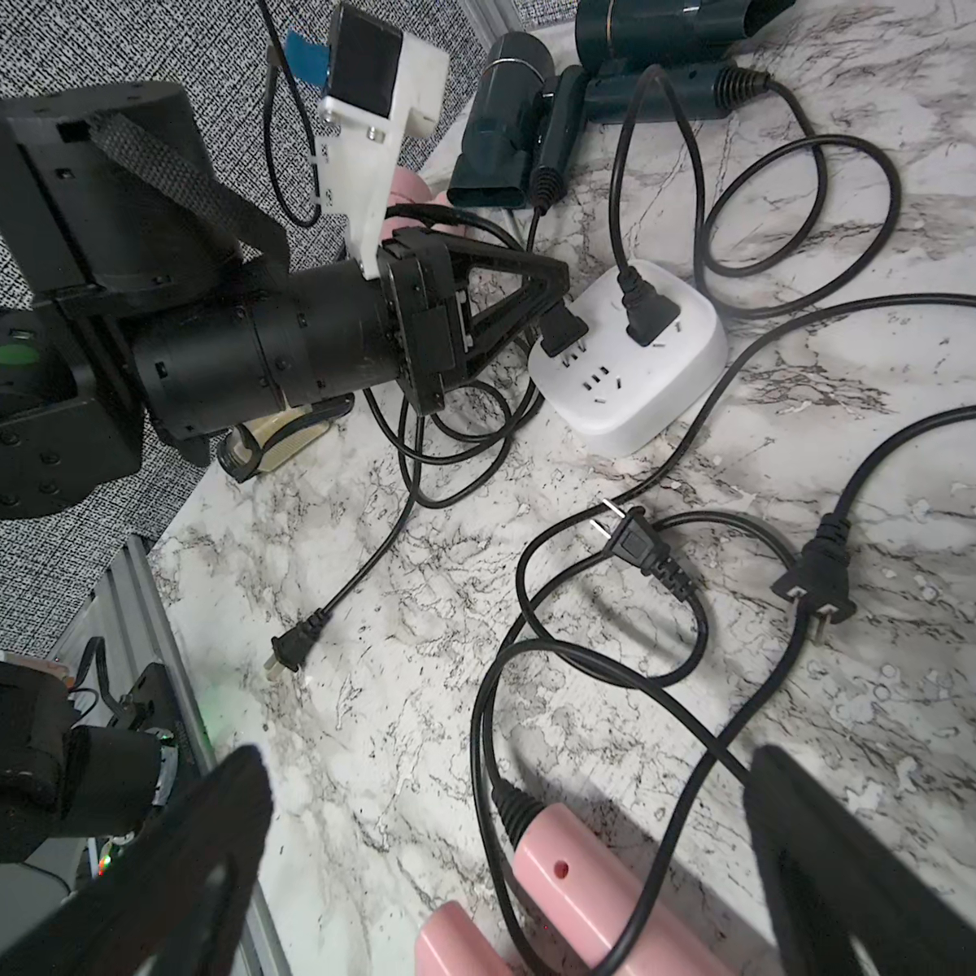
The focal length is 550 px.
Q: In the gripper's own coordinates, how far up or down is the black plug @ (564, 332) from its approach axis? Give it in meters. Use a full sentence.
A: In the end effector's frame, the black plug @ (564, 332)'s up/down displacement from the approach line is 0.017 m up.
Q: For alignment with the black plug @ (564, 332), is a left correction of the hand required? Write 1 for yes and 0 for no.
A: 0
Q: how far forward along the gripper's axis is the black plug @ (564, 332) relative to the finger tips
Give it in meters. Use a full sentence.
A: Ignoring sideways offset, the black plug @ (564, 332) is ahead of the fingertips along the gripper's axis by 0.244 m.
